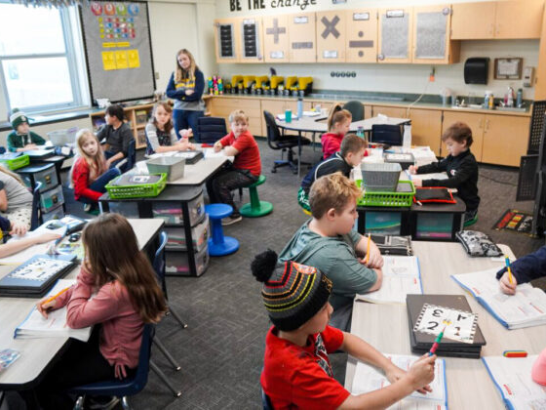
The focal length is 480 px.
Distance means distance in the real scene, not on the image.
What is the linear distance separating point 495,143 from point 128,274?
5.71 m

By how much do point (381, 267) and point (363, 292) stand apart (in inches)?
9.0

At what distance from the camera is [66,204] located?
5.84 metres

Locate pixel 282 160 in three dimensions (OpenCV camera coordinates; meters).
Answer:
(0.14, -0.66, 7.13)

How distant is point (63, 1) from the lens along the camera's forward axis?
149 inches

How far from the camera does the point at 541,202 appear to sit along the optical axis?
12.8ft

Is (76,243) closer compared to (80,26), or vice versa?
(76,243)

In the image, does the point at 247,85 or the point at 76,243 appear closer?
the point at 76,243

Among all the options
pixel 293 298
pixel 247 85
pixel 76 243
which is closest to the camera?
pixel 293 298

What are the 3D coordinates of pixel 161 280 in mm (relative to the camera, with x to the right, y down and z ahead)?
(-604, 410, 2627)

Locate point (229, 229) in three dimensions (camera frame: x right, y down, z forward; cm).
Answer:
(-44, 25, 491)

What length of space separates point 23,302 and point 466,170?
3.02 metres

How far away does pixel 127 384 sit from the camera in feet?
6.95

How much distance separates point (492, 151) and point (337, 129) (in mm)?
2973

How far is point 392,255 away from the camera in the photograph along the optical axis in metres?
2.39

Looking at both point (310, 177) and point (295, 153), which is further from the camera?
point (295, 153)

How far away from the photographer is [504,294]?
78.4 inches

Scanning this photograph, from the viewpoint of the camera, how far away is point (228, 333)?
3.21 meters

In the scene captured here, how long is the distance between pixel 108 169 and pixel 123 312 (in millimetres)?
2706

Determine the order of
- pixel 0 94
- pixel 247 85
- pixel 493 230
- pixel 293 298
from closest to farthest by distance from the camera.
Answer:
pixel 293 298 → pixel 493 230 → pixel 0 94 → pixel 247 85

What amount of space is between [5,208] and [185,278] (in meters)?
1.40

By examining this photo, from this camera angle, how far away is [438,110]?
670 centimetres

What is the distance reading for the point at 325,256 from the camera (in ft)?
6.64
